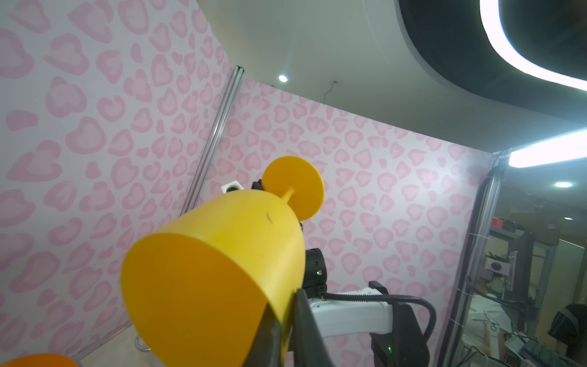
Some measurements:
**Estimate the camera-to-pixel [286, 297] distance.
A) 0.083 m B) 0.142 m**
A

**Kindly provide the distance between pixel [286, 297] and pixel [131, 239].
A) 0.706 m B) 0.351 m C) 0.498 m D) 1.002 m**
A

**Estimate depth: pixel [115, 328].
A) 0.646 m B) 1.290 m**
A

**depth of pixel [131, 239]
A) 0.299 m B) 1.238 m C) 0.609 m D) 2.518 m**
C

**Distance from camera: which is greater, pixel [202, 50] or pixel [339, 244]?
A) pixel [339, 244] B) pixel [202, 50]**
A

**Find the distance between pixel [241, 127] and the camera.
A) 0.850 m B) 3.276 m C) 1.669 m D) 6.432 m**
A

